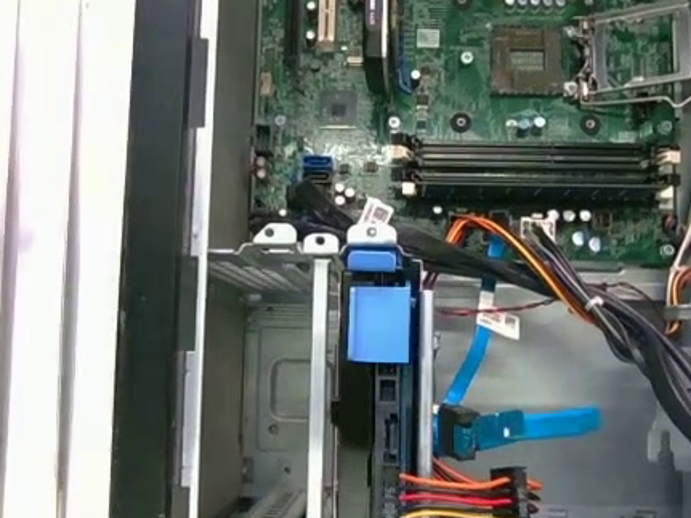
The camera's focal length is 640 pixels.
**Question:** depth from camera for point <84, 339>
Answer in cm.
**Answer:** 39.3 centimeters

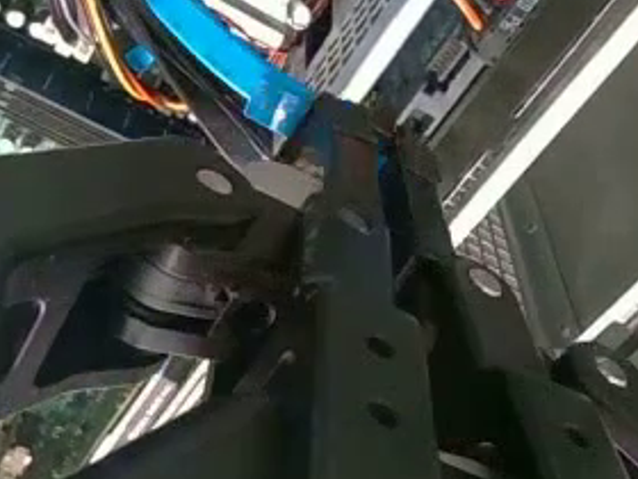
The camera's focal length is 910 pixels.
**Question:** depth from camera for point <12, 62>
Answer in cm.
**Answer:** 31.6 centimeters

